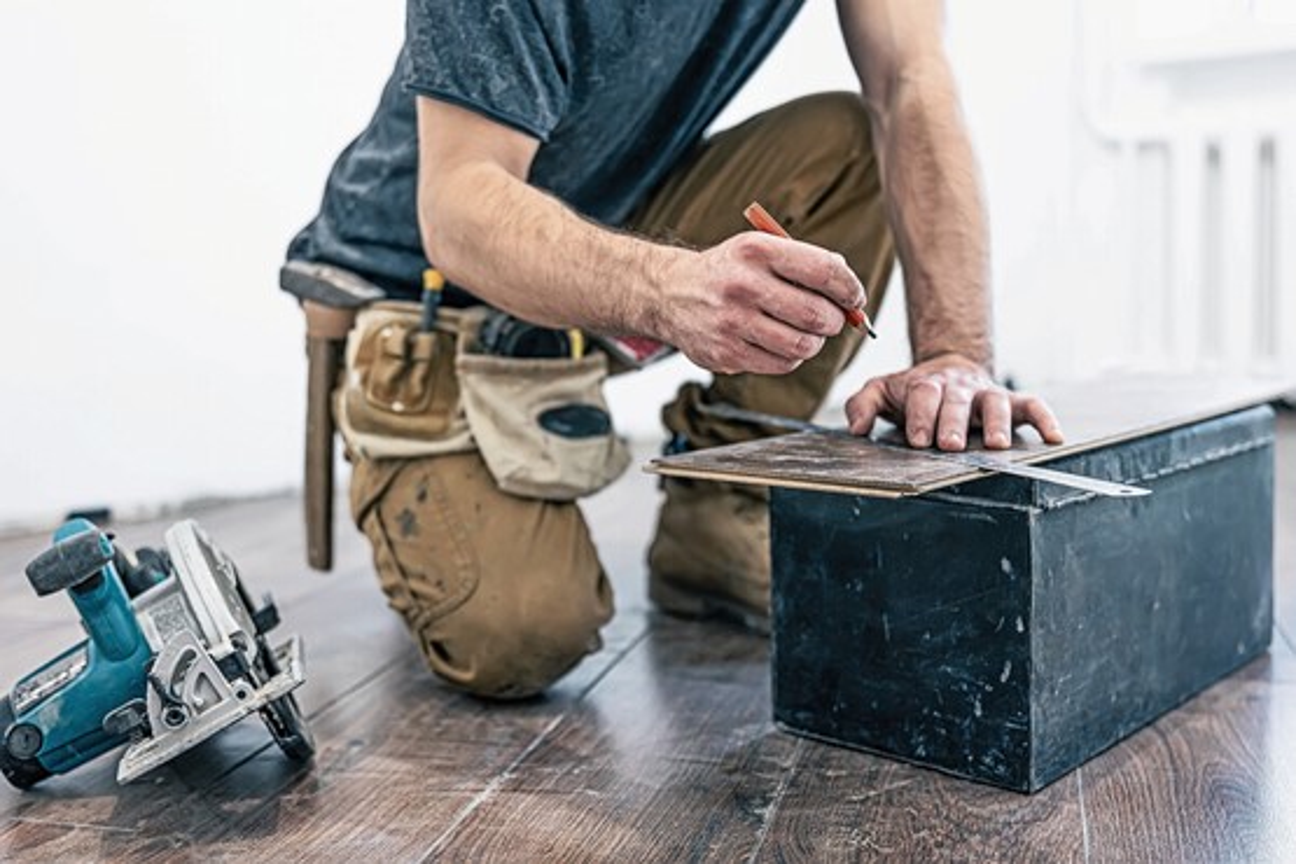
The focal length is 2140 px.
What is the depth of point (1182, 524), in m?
1.427
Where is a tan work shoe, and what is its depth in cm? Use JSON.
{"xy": [713, 554], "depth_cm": 173.1}
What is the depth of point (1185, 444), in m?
1.423
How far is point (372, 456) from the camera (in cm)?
162.2
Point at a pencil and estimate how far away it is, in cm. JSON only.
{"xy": [776, 230], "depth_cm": 122.3}
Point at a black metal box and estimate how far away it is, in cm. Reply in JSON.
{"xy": [1023, 603], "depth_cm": 128.0}
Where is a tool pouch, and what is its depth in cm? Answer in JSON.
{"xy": [477, 405], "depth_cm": 160.1}
